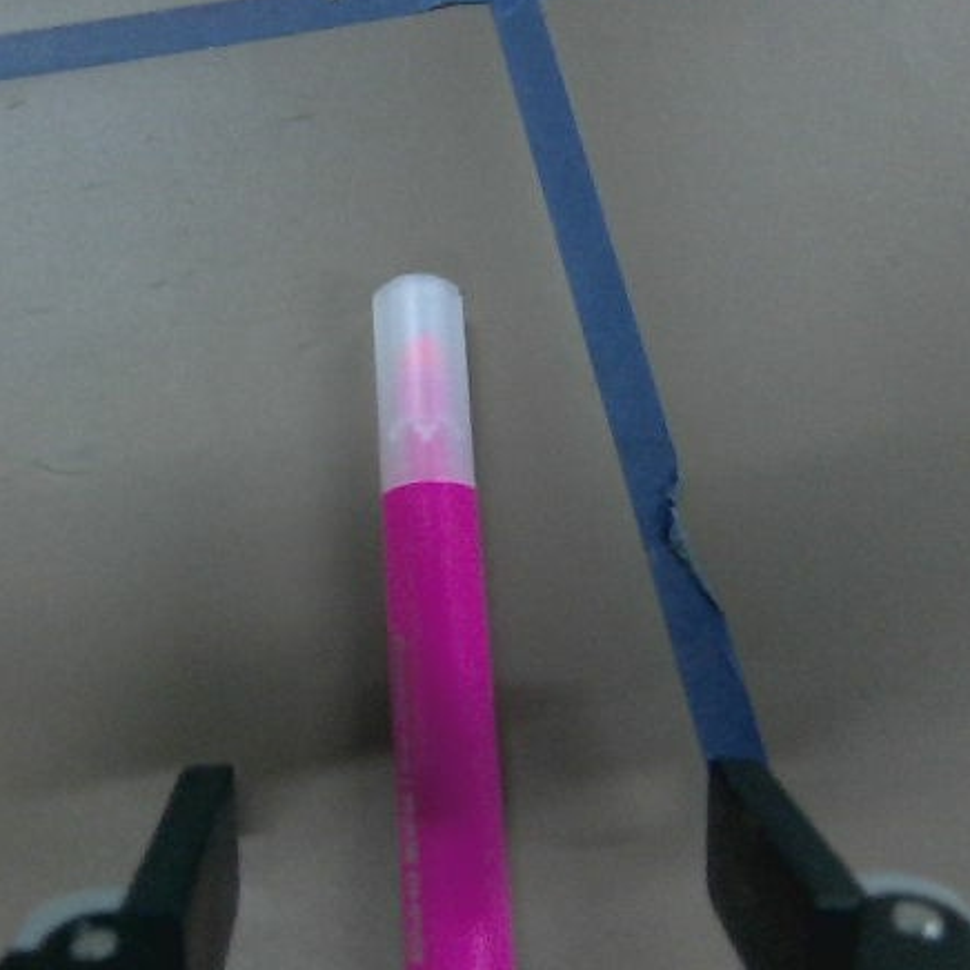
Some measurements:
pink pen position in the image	(446, 657)
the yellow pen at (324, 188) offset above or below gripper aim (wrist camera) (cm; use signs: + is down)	Not in frame.
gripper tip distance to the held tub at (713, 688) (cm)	Not in frame.
